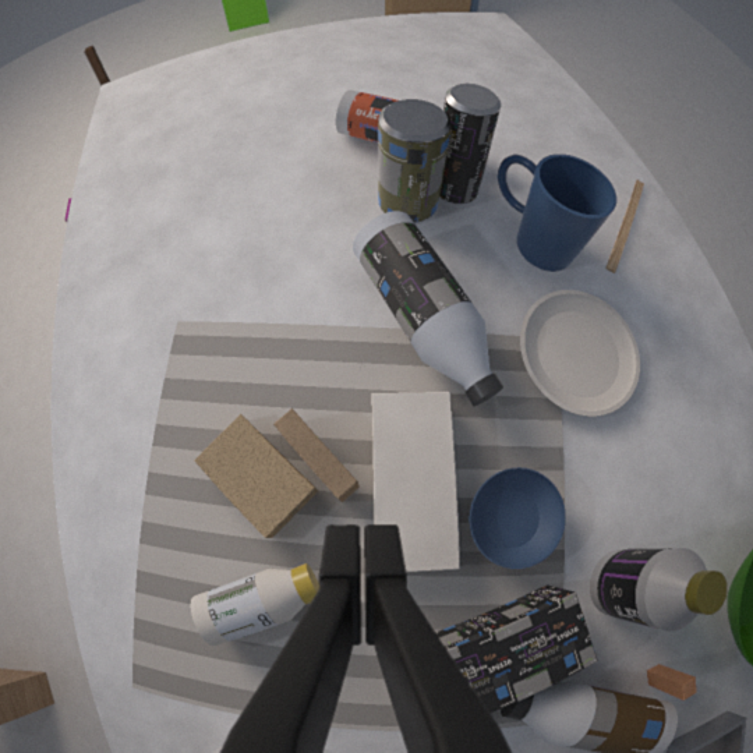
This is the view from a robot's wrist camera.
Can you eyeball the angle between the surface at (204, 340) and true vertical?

about 90 degrees

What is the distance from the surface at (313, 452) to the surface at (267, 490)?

about 5 centimeters

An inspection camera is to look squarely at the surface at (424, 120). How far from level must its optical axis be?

about 90 degrees

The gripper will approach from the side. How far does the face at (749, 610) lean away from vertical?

about 89 degrees

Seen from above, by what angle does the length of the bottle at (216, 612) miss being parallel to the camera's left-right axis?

about 25 degrees

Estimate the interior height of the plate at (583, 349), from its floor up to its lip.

about 1 centimeter

